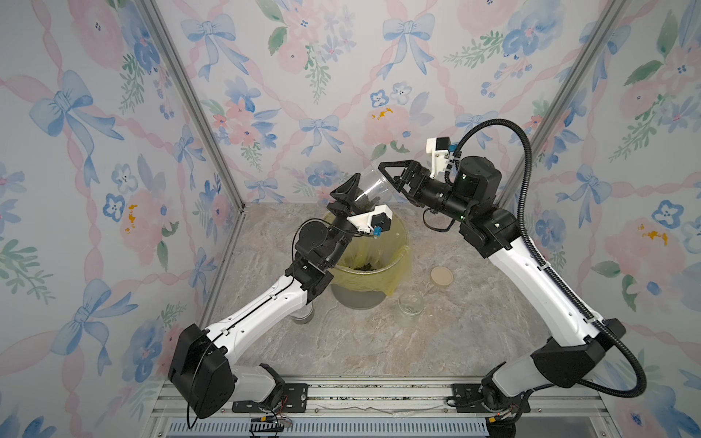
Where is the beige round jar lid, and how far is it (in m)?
(441, 276), 0.994 m
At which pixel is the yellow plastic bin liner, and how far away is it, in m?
(373, 264), 0.968 m
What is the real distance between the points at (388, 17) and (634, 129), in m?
0.688
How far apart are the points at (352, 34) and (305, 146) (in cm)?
39.9
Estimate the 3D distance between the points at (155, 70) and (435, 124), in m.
0.871
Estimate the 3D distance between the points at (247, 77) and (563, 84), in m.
0.994
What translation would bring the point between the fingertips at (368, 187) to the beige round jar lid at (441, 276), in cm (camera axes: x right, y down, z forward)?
28.4, 26.4, 35.2
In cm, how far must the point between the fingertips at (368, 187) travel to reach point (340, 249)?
16.6
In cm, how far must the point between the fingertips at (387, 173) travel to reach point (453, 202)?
16.9
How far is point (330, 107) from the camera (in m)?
0.937
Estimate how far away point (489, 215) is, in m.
0.500
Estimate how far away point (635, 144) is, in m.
0.666
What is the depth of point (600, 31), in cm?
73.4
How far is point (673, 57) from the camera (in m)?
0.591
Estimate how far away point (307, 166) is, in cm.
111.6
